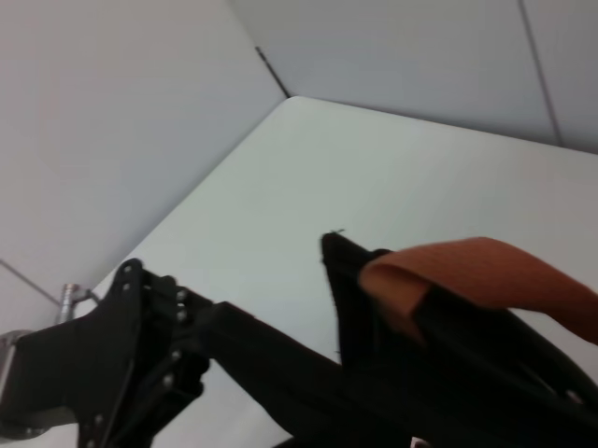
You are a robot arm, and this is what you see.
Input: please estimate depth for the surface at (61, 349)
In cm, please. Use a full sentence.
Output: Along the camera's viewing axis, the surface at (61, 349) is 24.2cm out.
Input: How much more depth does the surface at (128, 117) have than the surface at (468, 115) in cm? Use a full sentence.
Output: The depth of the surface at (128, 117) exceeds that of the surface at (468, 115) by 10.6cm.
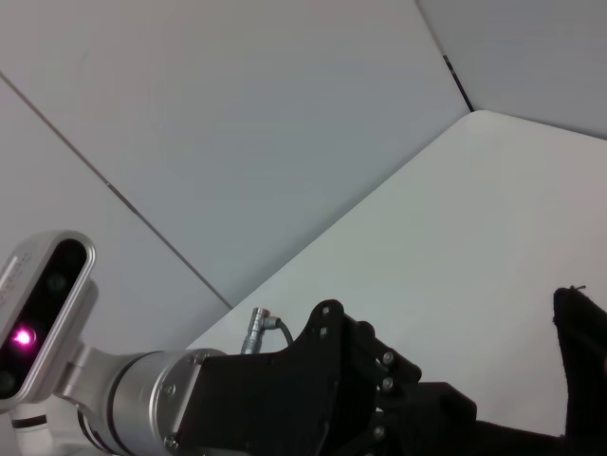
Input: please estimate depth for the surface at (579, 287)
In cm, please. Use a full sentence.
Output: Along the camera's viewing axis, the surface at (579, 287) is 44.6cm out.
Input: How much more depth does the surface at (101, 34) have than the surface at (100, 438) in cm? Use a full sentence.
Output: The depth of the surface at (101, 34) exceeds that of the surface at (100, 438) by 28.7cm.
